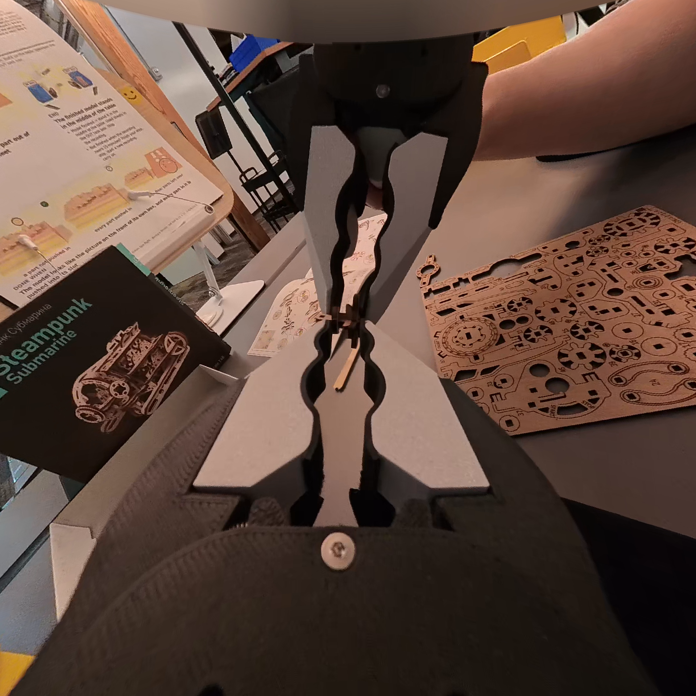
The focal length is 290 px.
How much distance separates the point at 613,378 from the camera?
15.7 cm

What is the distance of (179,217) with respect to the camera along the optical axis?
403 mm

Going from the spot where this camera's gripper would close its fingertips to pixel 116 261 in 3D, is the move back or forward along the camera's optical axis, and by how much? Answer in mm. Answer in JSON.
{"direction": "forward", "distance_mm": 137}

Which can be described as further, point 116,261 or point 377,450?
point 116,261

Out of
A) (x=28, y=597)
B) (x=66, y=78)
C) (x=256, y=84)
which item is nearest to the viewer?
(x=28, y=597)

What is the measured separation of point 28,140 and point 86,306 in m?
0.235

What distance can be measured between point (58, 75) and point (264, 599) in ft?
1.941

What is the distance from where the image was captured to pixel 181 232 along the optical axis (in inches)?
15.21

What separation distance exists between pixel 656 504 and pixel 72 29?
508.8cm

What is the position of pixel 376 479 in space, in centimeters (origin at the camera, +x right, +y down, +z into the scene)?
(0.7, 3.3, 7.3)

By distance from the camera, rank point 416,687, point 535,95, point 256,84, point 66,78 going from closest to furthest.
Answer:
point 416,687, point 535,95, point 66,78, point 256,84

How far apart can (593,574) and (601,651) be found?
11mm

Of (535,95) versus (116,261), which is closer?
(535,95)

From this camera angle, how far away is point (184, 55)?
399.6 cm

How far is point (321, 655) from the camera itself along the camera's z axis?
0.040 m

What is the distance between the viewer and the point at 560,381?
17.1 centimetres

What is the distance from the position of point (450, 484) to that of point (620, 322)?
0.186 meters

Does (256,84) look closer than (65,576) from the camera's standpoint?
No

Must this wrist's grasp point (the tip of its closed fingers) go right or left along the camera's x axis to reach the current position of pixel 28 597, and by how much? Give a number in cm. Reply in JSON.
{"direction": "left", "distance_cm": 28.3}

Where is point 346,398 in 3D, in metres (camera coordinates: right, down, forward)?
(-0.001, 0.042, 0.243)

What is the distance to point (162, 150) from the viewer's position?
1.348 feet

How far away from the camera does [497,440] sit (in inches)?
2.91

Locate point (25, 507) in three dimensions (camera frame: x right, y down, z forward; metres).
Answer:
(-0.418, 0.207, 0.379)

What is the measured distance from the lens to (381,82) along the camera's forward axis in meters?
0.135

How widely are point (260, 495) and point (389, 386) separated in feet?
0.155

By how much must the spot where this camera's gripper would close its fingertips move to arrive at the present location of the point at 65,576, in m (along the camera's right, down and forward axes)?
(-0.207, 0.182, 0.061)

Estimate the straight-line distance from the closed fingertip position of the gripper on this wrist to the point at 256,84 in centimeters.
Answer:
282.3
